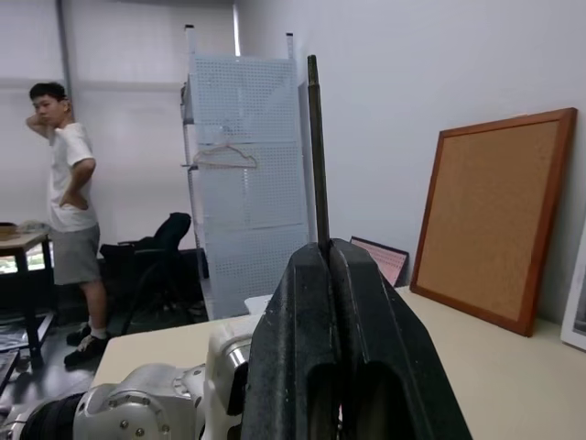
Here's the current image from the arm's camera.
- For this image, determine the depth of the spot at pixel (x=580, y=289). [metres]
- Around 0.552 m.
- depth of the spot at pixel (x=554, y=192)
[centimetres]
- It's roughly 62.0 cm from the lens.
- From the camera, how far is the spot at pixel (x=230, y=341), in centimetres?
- Around 18.1 cm.
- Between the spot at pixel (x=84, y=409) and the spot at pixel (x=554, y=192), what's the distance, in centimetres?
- They're about 73.3 cm apart.
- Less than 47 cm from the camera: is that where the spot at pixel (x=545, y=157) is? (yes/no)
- No.
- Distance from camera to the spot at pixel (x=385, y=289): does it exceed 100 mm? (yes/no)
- No.
